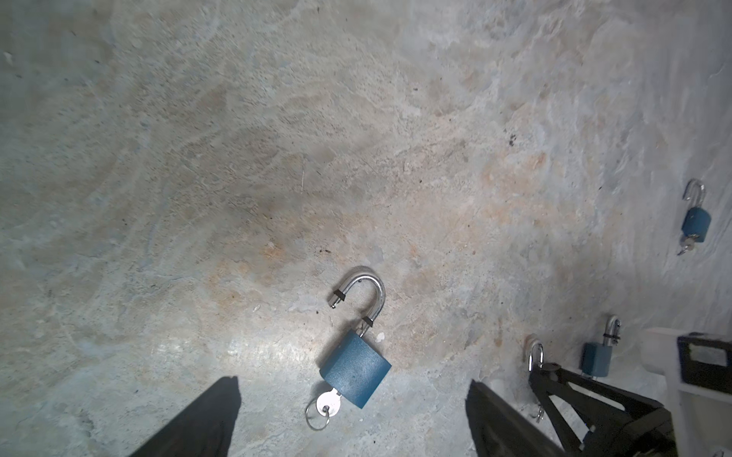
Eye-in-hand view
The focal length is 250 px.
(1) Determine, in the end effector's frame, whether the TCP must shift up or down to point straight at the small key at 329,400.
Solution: down
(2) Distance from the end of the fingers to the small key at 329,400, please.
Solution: roughly 4.7 in
